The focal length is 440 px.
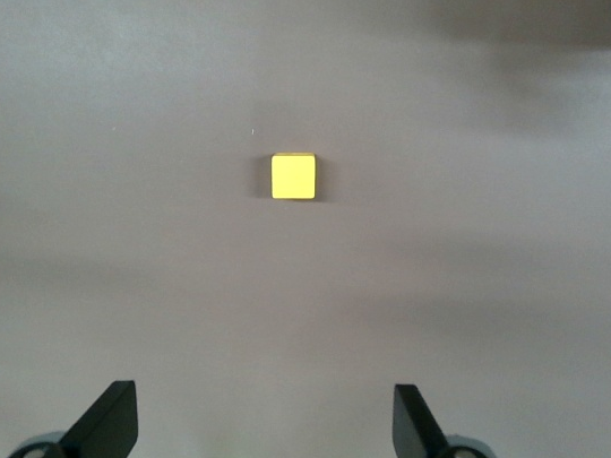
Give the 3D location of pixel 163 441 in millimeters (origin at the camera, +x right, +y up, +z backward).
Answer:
(-215, -322, -650)

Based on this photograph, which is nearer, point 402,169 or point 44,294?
point 402,169

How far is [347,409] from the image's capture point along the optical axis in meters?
0.63

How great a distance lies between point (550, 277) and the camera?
58.1 centimetres

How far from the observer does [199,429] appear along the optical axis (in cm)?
64.3

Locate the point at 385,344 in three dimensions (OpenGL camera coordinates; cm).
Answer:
(11.0, -16.0, -60.6)

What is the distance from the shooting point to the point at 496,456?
647mm

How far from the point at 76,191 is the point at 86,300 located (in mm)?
152

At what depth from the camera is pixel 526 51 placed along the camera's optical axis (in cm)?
51.6

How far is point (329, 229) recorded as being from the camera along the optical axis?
0.57 metres

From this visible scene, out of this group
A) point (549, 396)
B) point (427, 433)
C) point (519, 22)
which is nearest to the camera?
point (427, 433)

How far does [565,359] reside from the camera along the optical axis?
1.995 feet

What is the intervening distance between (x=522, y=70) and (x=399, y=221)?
0.746 feet

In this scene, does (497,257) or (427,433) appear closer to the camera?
(427,433)

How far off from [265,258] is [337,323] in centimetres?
13.5

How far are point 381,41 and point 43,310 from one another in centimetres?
57.2

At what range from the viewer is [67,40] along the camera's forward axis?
518 millimetres

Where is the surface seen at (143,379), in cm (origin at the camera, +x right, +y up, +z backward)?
(-23.6, -21.8, -62.5)

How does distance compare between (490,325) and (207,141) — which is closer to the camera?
(207,141)

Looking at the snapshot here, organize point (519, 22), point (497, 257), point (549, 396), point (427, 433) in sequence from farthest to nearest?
point (549, 396)
point (497, 257)
point (519, 22)
point (427, 433)

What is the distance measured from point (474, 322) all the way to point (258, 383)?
314mm

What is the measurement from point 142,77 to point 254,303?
0.32 meters

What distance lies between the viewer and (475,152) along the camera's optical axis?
54.4 centimetres
